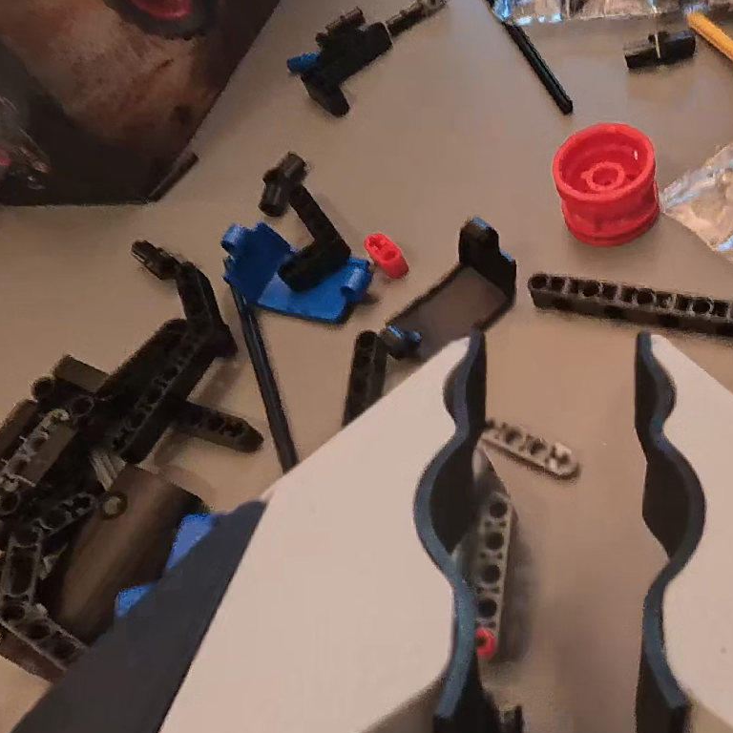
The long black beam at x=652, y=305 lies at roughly 204mm from the camera.
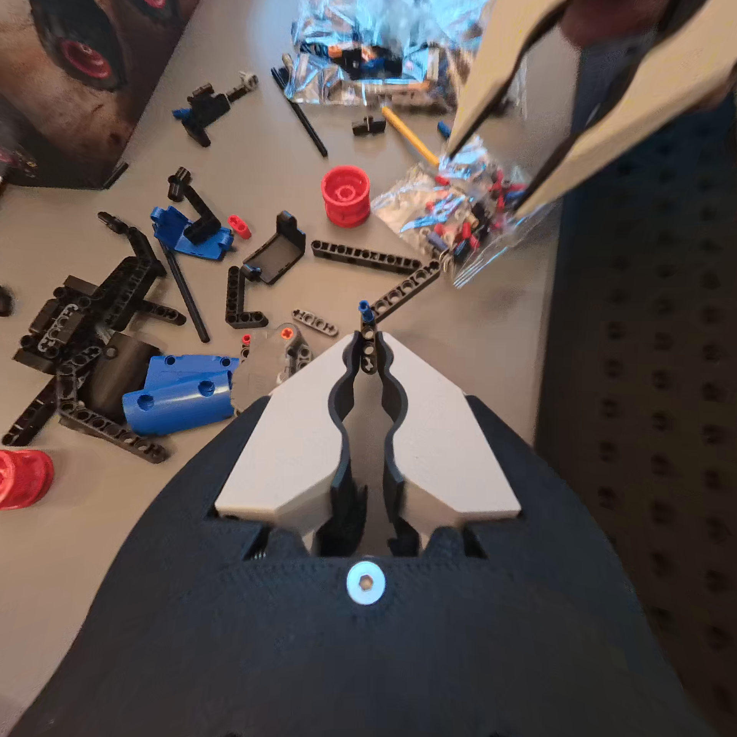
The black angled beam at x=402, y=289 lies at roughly 159mm from the camera.
